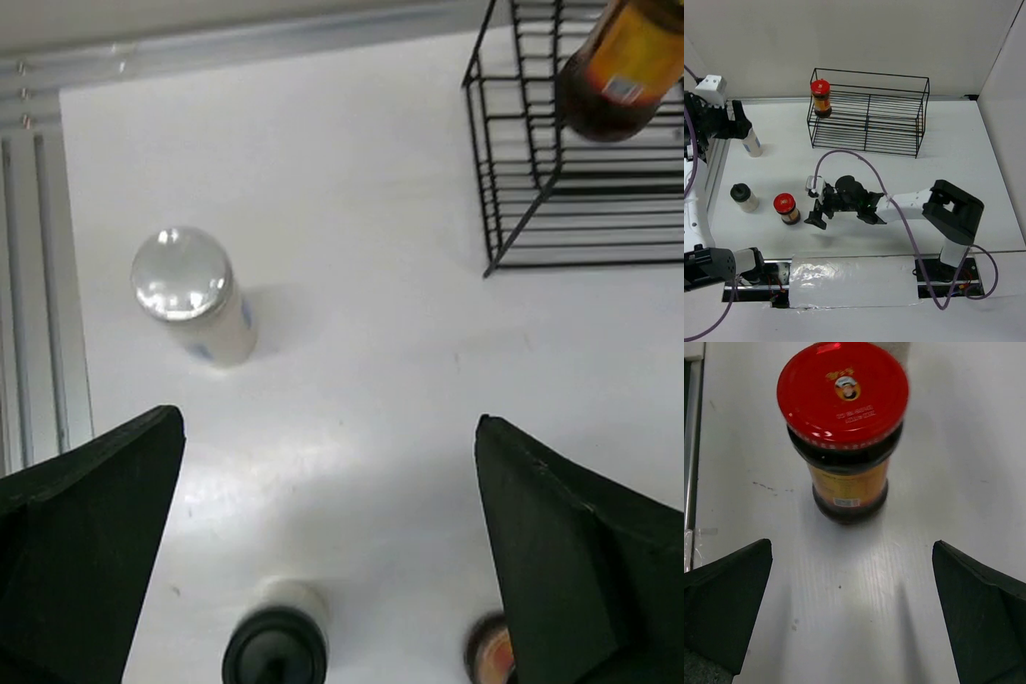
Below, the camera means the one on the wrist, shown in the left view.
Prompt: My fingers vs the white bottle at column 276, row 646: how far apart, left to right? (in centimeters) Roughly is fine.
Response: The side offset from the fingertips to the white bottle at column 276, row 646 works out to 4cm left.

